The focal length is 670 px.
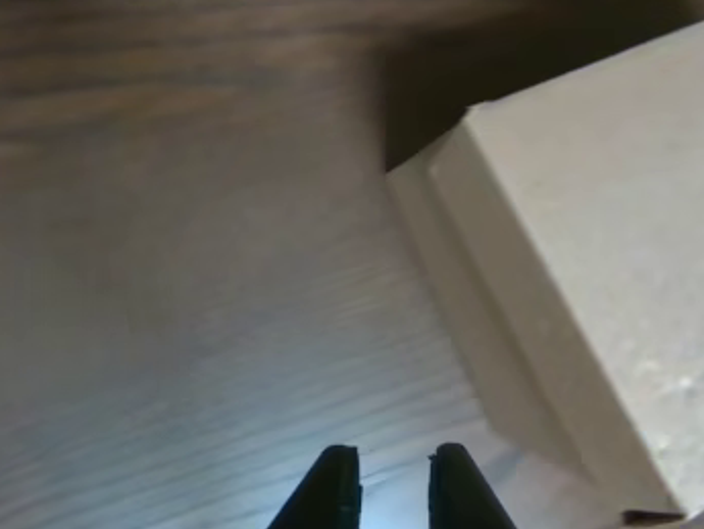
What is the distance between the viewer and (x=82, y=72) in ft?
0.898

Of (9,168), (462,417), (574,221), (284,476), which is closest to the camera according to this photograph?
(574,221)

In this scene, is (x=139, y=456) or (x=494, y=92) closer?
(x=139, y=456)

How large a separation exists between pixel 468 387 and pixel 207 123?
6.58 inches

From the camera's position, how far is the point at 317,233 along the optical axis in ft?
0.969

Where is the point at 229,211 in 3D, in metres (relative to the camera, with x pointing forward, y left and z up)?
(0.286, 0.052, 0.023)

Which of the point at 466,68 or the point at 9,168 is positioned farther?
the point at 466,68

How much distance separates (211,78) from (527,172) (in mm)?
149

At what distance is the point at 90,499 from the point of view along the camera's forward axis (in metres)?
0.270

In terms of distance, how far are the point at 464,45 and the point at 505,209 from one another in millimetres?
139

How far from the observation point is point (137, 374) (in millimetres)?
276

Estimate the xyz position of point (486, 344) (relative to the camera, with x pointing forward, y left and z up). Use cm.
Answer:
(26.5, -5.4, -3.2)

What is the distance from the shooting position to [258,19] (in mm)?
292

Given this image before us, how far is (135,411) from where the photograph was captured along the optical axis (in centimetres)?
27.5

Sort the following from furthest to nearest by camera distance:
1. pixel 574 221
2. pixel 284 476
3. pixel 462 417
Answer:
pixel 462 417, pixel 284 476, pixel 574 221

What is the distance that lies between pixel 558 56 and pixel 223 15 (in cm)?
16.5

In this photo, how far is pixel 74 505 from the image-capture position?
268 millimetres

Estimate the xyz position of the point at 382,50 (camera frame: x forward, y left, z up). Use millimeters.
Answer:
(306, -15, 100)

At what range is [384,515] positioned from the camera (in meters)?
0.298

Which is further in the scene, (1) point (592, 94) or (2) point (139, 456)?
(2) point (139, 456)

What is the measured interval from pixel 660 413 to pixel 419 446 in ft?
0.438

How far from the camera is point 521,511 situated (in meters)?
0.314

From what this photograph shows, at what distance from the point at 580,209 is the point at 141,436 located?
192mm
